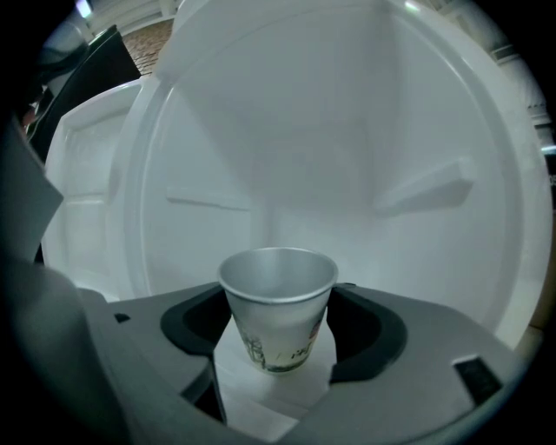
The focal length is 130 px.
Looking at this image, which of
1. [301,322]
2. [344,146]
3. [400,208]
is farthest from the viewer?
[344,146]

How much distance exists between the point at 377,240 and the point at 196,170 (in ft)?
1.066

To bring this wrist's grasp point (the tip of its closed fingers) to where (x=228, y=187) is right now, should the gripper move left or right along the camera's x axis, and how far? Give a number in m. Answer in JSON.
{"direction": "left", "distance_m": 0.087}

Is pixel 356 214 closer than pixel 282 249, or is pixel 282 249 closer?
pixel 282 249

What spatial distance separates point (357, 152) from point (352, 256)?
193 millimetres

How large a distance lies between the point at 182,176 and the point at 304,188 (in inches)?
8.33

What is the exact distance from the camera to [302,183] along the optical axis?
0.824 ft

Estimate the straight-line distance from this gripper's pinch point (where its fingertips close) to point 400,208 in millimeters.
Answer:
240

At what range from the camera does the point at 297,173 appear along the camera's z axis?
0.255 m

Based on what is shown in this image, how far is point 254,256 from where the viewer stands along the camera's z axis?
9.7cm

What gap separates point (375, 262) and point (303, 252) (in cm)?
19.5

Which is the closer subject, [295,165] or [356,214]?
[356,214]

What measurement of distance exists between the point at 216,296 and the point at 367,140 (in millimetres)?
307

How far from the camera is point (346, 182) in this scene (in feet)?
0.717

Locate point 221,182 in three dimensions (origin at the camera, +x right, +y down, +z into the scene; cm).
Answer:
(-10.4, -6.7, 22.2)

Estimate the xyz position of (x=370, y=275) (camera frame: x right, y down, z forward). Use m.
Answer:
(0.170, 0.103, 0.201)

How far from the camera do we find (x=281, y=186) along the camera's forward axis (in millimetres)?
270

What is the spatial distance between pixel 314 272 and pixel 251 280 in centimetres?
4.8

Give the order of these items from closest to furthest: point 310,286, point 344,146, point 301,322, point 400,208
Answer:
point 301,322 < point 310,286 < point 400,208 < point 344,146

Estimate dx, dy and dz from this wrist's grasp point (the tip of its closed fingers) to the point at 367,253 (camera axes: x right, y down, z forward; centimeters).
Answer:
(16.8, 0.9, 9.8)

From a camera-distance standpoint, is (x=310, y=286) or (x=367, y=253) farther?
(x=367, y=253)

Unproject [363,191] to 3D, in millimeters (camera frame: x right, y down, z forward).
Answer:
(152, -49, 207)

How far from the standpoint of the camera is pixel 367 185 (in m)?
0.203

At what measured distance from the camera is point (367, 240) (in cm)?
20.5

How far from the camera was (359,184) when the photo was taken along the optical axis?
20.9 centimetres

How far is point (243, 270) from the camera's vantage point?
9.3 centimetres

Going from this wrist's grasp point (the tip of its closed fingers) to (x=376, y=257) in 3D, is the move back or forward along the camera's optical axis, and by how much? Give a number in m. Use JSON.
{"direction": "forward", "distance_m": 0.091}
